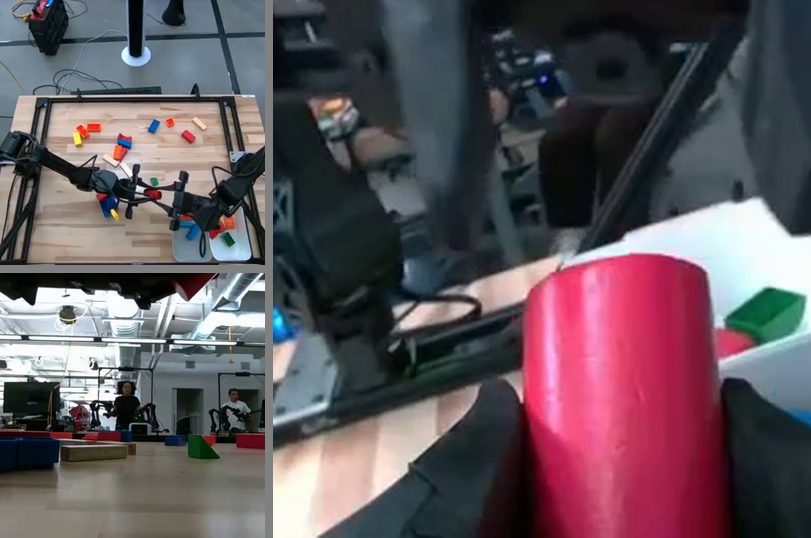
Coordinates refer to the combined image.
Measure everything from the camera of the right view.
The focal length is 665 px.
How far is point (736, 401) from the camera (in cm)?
9.6
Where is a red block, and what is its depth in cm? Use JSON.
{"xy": [628, 448], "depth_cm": 8.4}
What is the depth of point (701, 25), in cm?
14.9
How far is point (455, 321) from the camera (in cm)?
55.0
